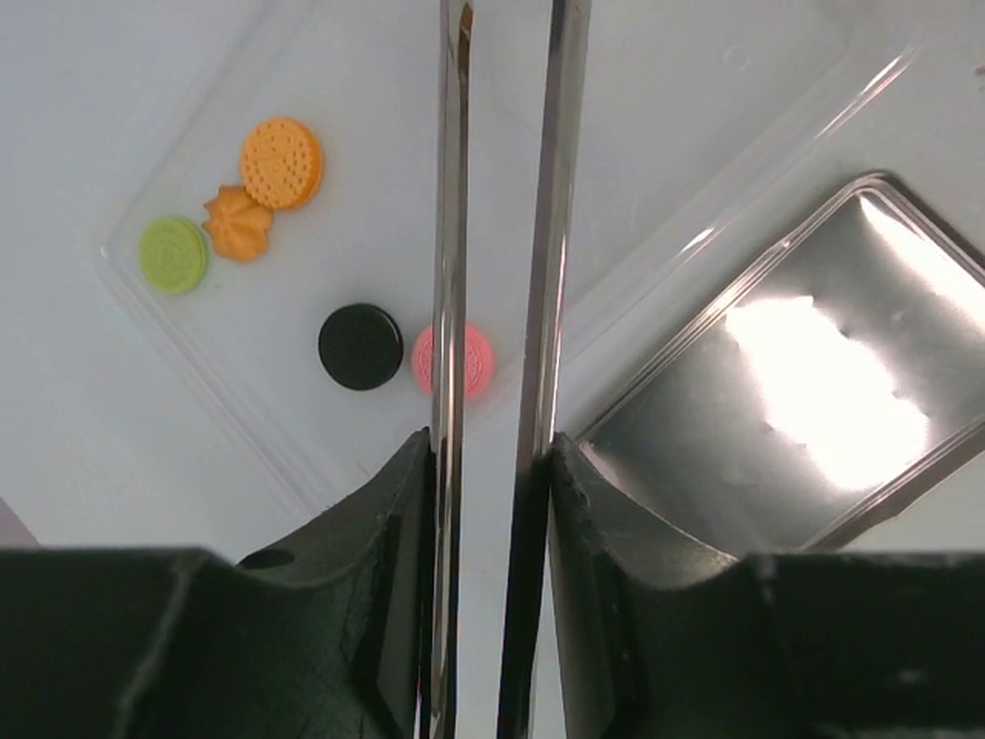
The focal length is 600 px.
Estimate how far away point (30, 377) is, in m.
0.408
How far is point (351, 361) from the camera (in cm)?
31.9
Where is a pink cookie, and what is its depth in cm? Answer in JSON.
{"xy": [480, 361], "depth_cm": 30.6}
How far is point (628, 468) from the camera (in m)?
0.300
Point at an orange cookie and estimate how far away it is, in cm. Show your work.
Location: (282, 153)
Opposite edges: (281, 117), (281, 208)
Span in pixels = 208 - 117 = 91 px
Actual span: about 4.7 cm
Distance = focal length * actual span / span in pixels = 600 * 4.7 / 91 = 31.0 cm
